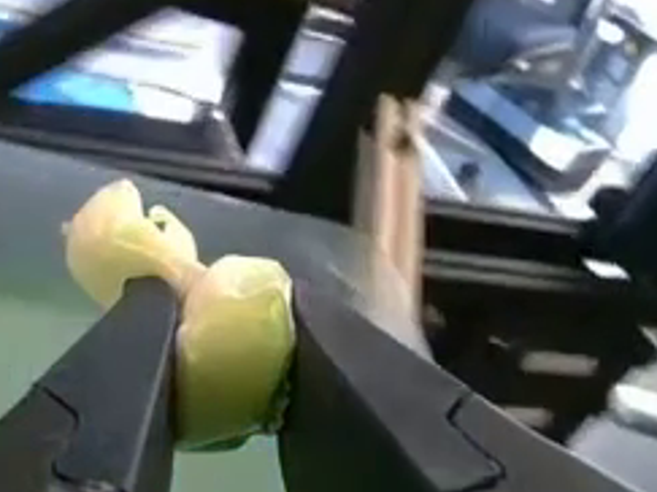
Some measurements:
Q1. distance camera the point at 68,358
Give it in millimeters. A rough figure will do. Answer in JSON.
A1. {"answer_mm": 78}

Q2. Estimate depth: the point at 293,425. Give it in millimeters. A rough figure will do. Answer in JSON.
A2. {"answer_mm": 96}

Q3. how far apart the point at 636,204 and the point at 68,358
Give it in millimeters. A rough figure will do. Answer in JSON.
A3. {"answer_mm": 490}

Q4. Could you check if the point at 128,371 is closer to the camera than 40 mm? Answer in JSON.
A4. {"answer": false}

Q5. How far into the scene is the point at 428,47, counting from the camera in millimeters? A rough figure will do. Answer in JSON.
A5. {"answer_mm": 357}

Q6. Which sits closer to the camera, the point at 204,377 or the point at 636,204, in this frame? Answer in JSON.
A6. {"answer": "point at 204,377"}

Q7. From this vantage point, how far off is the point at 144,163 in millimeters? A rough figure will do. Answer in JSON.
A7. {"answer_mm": 378}

